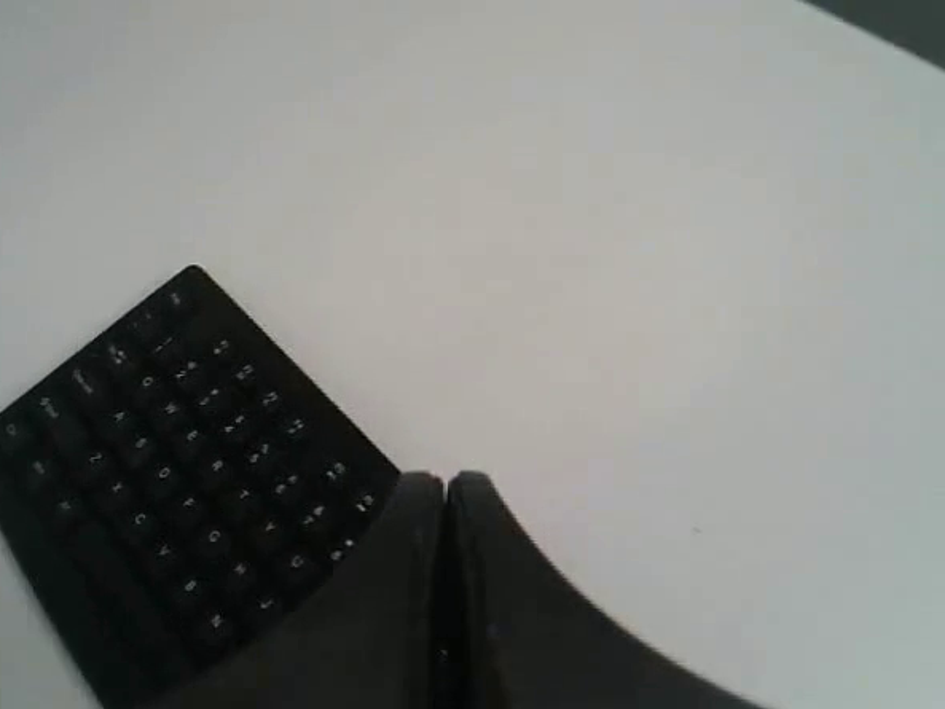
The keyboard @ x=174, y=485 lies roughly 24.9 cm from the fingertips.
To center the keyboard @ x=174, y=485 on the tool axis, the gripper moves 11.1 cm to the left and 10.0 cm down.
